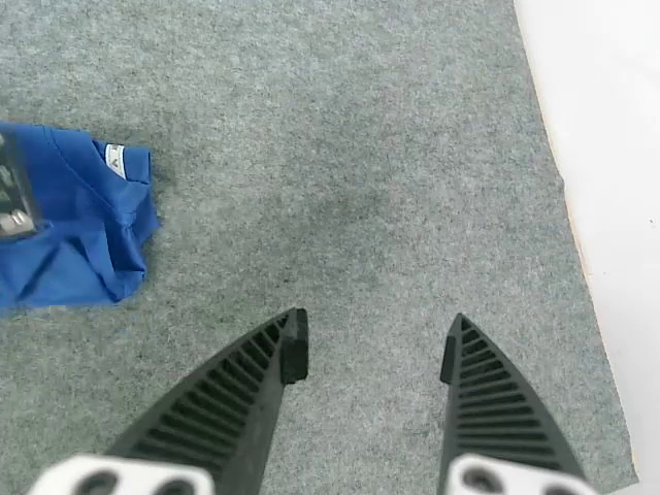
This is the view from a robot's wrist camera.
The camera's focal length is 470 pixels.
Give the depth of the small white tag @ (114, 158) relative to the camera. [millimeters] No need to be exact. Tell me briefly.
The estimated depth of the small white tag @ (114, 158) from the camera is 303 millimeters.
Give the depth of the spot at (495, 178) relative to the camera. [millimeters] No need to be exact. Tell me briefly.
The estimated depth of the spot at (495, 178) from the camera is 446 millimeters.
Give the depth of the spot at (382, 276) relative to the camera. [millimeters] No need to be exact. Tell me briefly.
The estimated depth of the spot at (382, 276) from the camera is 381 millimeters.
Give the depth of the spot at (396, 22) relative to the camera. [millimeters] No need to be exact. Tell me briefly.
The estimated depth of the spot at (396, 22) from the camera is 440 millimeters.
Give the depth of the spot at (63, 376) relative to the camera. [millimeters] No need to be exact. Tell me briefly.
The estimated depth of the spot at (63, 376) from the camera is 289 millimeters.
Give the depth of the spot at (454, 295) relative to the camera. [millimeters] No need to be exact. Tell me briefly.
The estimated depth of the spot at (454, 295) from the camera is 402 millimeters.
what is distance of the spot at (482, 193) to the camera
[millimeters] No need to be exact. Tell me briefly.
The camera sees the spot at (482, 193) at a depth of 436 millimeters.
Can you tell how far the spot at (491, 229) is from the camera in millimeters? No need to be exact. Tell me briefly.
The distance between the lens and the spot at (491, 229) is 432 millimeters.
